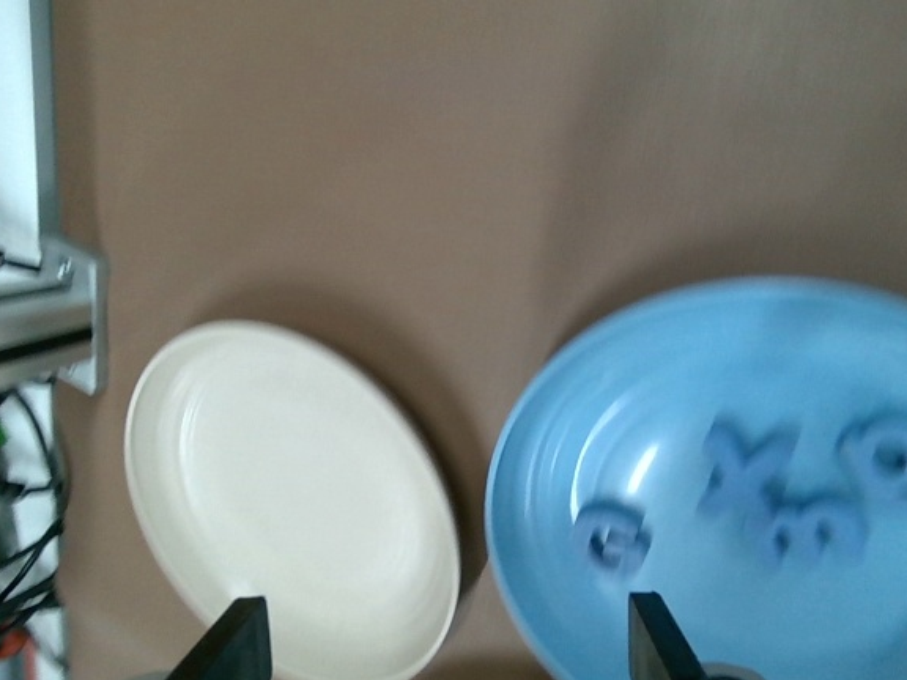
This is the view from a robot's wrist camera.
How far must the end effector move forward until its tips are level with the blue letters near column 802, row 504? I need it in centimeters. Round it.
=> Something like 6 centimeters.
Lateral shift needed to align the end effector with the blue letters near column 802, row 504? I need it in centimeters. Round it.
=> Close to 12 centimeters right.
